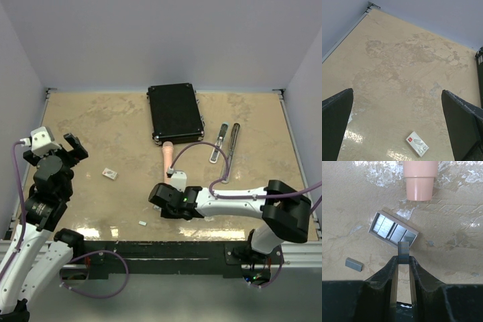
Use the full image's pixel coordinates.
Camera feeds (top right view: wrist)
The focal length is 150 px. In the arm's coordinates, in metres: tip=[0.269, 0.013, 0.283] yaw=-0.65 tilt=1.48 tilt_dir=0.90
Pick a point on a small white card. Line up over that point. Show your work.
Small white card: at (417, 144)
Spot straight below the gripper: (377, 145)
Offset right in the picture: about 0.095 m
Offset up in the picture: about 0.003 m
Picture right, in the arm's axes = (cos(yaw), sin(yaw)) = (cos(-0.65), sin(-0.65)) = (0.796, -0.605)
Picture up, in the arm's axes = (-sin(yaw), cos(yaw)) = (0.605, 0.796)
Move = offset right * picture right + offset up * picture up = 0.095 * (0.796, -0.605) + 0.003 * (0.605, 0.796) = (0.077, -0.055) m
Goal = tip + move = (0.269, 0.013) + (0.077, -0.055) = (0.346, -0.042) m
Length of the move = sqrt(0.077^2 + (-0.055)^2) = 0.095 m
Lined up already (within 0.02 m)? 0.095 >= 0.02, so no
